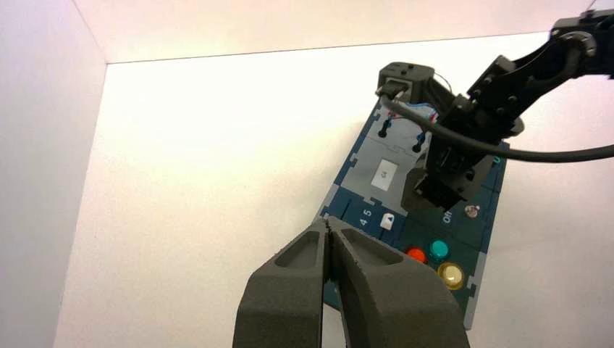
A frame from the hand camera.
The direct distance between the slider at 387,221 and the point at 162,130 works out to 0.438m.
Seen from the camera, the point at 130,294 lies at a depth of 0.440m.
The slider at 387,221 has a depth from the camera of 0.409m.
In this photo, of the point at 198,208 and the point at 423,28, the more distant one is the point at 423,28.
